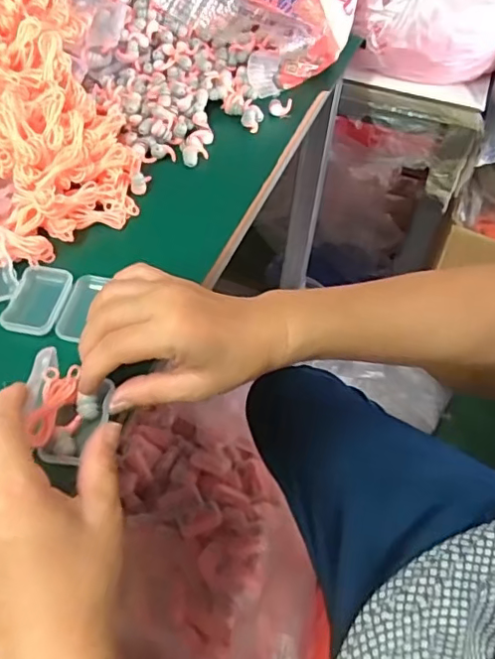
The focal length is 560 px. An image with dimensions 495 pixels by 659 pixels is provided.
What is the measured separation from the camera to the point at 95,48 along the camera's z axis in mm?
522

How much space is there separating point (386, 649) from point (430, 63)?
643 mm

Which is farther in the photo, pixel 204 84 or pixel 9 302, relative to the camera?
pixel 204 84

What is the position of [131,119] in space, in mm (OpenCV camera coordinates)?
(-111, -202, 505)

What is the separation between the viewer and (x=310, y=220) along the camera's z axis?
3.225ft

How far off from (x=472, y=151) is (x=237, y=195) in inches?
16.03

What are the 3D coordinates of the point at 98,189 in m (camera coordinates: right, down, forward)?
(-0.123, -0.118, 0.445)

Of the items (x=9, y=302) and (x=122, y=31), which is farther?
(x=122, y=31)

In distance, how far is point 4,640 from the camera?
9.93 inches

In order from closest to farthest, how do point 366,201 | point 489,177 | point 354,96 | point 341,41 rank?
point 341,41
point 354,96
point 489,177
point 366,201

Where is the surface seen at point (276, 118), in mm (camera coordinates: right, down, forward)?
(30, -220, 552)

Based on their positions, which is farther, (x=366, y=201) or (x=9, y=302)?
(x=366, y=201)

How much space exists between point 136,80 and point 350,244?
851mm

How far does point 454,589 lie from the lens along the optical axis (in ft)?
1.207

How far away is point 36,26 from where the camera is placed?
0.474 metres

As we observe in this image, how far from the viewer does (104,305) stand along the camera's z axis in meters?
0.342

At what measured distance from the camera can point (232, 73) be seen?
569 mm

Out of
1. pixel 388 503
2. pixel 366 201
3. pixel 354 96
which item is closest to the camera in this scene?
pixel 388 503

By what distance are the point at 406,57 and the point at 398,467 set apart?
0.517 metres

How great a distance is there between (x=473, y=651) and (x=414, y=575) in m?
0.093

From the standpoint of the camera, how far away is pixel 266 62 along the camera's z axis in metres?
0.557

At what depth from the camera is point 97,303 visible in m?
0.345

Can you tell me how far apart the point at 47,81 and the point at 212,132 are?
160 mm
